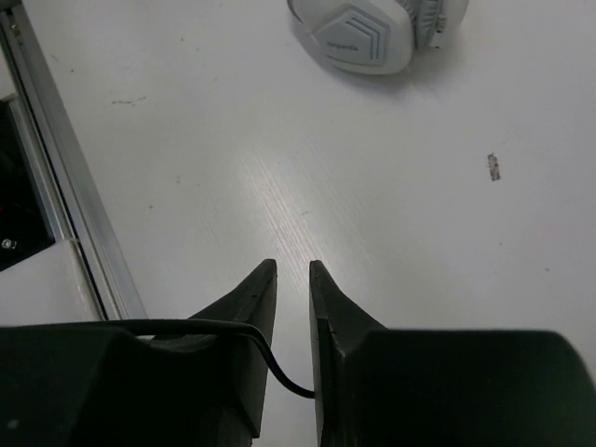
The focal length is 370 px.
In camera coordinates, the surface at (62, 90) has a depth of forty-four centimetres.
The offset in depth of the surface at (521, 81) relative to the surface at (427, 290) is seven centimetres.
Along the camera's viewing axis, the surface at (195, 31) is forty-five centimetres out.
The camera is separated from the surface at (479, 150) by thirty-nine centimetres.
Between the surface at (427, 290) and the surface at (395, 46), the distance is twenty-four centimetres.
The distance from the surface at (496, 229) to the surface at (195, 31) is forty-two centimetres.
The depth at the surface at (395, 46) is thirty-six centimetres.
The real-world distance between the surface at (62, 90) and the surface at (479, 150) is approximately forty-nine centimetres.
